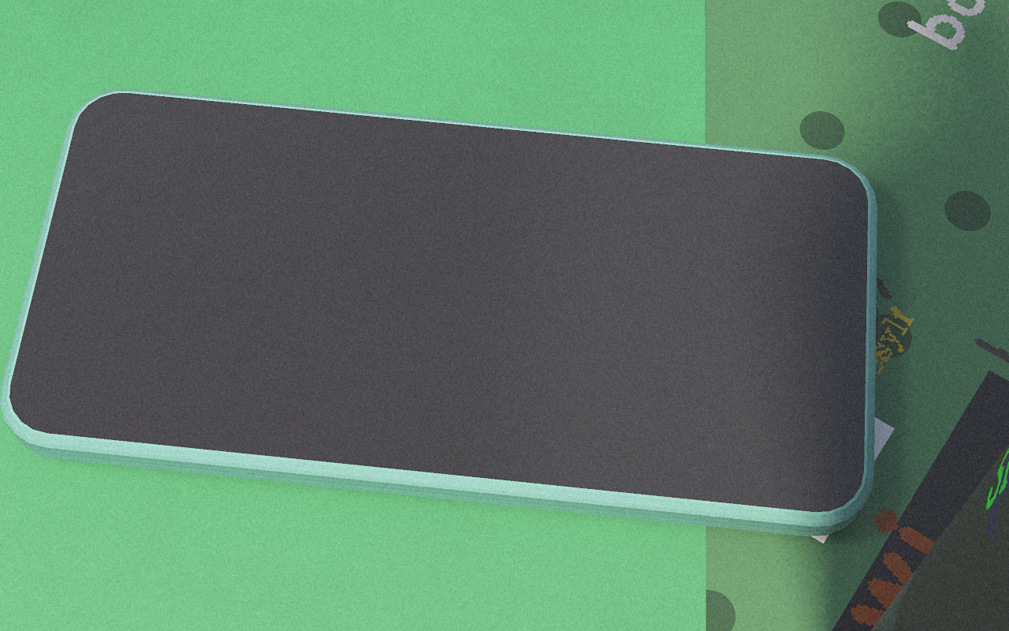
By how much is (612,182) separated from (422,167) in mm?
34

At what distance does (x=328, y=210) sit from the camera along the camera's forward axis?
307 mm

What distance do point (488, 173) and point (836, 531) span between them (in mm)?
88

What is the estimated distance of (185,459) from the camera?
288 mm

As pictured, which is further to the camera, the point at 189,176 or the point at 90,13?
the point at 90,13

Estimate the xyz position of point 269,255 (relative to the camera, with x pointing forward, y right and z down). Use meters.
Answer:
(0.303, -0.041, -0.011)

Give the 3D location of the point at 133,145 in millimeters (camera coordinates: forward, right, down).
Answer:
(313, -67, -31)

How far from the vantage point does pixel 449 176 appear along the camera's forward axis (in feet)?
1.019

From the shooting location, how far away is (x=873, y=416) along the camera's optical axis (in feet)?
0.961

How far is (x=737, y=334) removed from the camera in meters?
0.298

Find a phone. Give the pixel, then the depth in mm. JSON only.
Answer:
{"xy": [454, 312], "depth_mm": 299}

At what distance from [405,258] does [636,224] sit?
41mm

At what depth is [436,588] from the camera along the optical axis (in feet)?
0.939

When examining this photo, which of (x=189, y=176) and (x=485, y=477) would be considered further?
(x=189, y=176)

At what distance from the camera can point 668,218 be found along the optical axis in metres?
0.307

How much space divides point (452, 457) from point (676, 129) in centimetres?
8.1

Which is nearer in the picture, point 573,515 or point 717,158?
point 573,515

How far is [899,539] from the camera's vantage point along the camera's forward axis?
29.1 cm
